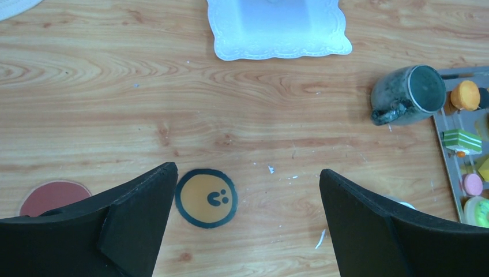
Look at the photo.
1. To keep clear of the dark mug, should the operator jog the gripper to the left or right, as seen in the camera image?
left
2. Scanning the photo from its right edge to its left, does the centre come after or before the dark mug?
after
